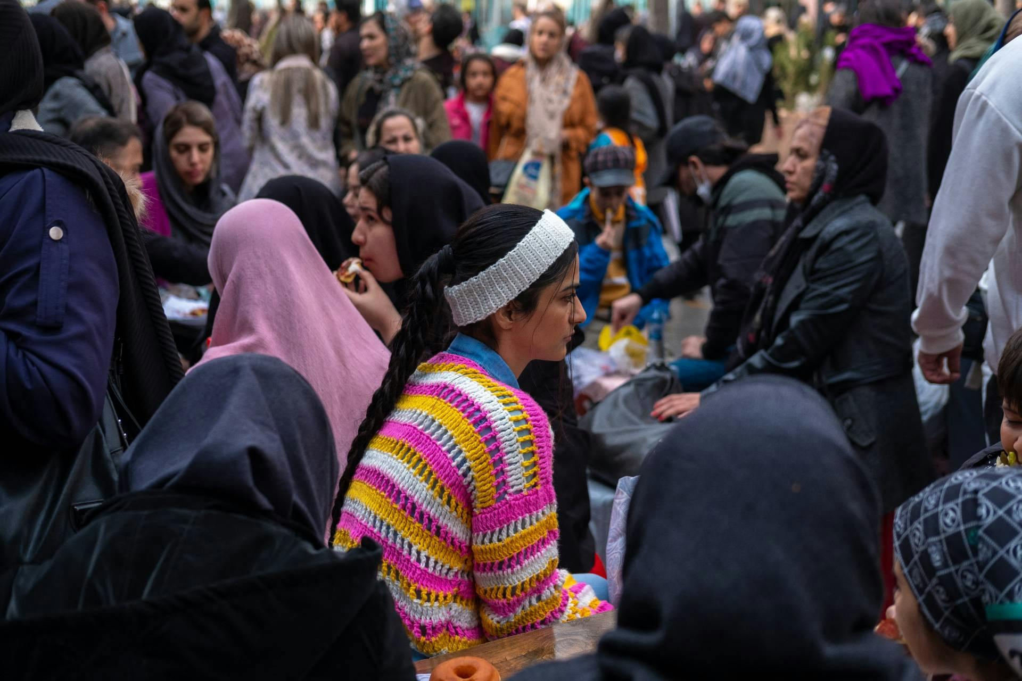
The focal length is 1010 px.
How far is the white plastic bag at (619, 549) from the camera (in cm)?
216.6
